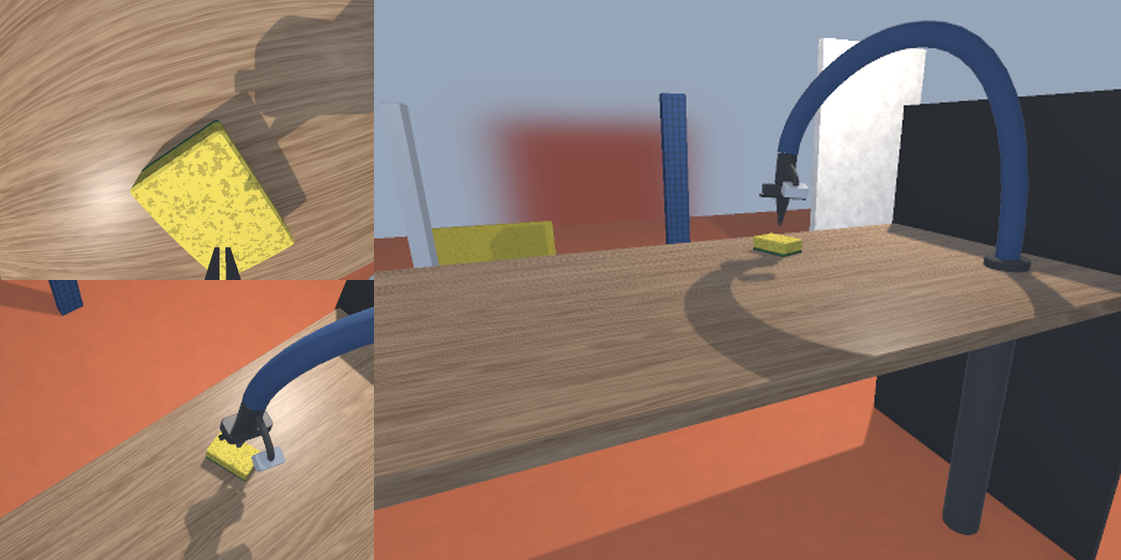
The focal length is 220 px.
Where along the depth axis is the surface at [91, 117], counting from the camera?
(A) 5 centimetres
(B) 26 centimetres
(C) 15 centimetres
(D) 8 centimetres
(C) 15 centimetres
So how far is the sponge at [212, 201] from the surface at [337, 62]?
(A) 19 centimetres
(B) 13 centimetres
(B) 13 centimetres
I'd like the distance from the camera to the surface at [90, 205].
(A) 8 centimetres
(B) 17 centimetres
(C) 3 centimetres
(B) 17 centimetres
Does the sponge at [212, 201] sit beyond the 7 centimetres mark from the camera?
(A) No
(B) Yes
(B) Yes
I need to know: is the surface at [337, 62] over 30 centimetres from the camera?
(A) No
(B) Yes
(A) No
